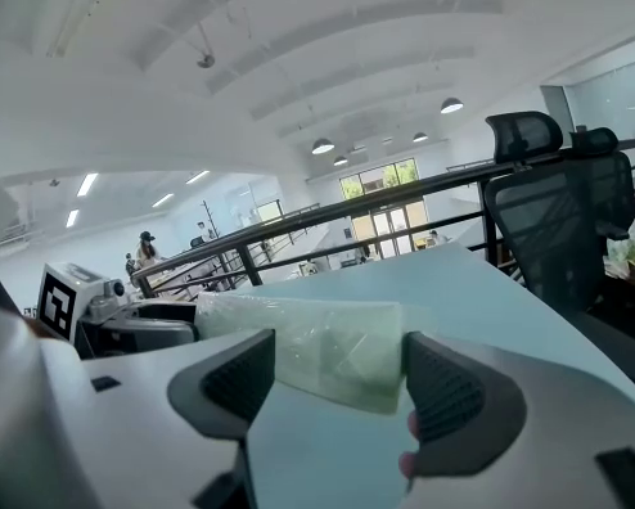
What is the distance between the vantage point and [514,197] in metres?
0.396

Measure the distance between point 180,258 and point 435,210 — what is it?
8307 millimetres

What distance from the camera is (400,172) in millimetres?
6081

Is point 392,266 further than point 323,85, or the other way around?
point 323,85

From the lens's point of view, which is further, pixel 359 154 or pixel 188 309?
pixel 359 154

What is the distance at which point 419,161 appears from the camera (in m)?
5.987

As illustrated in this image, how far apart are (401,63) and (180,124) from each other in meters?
4.524

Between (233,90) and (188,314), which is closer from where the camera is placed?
(188,314)

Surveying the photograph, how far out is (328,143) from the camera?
12.254 ft

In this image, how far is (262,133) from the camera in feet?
15.045

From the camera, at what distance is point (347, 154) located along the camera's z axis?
240.19 inches

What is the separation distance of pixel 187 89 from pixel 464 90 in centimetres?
657.4

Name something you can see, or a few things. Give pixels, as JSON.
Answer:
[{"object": "box", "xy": [324, 346]}]

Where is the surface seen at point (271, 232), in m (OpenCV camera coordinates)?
(-0.259, -0.125, 1.080)

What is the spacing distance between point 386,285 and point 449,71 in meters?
5.988

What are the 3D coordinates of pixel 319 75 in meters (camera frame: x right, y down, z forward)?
(-0.043, -3.779, 3.134)

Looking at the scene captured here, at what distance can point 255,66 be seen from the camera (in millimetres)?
2386

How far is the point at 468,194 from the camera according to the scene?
535.5cm
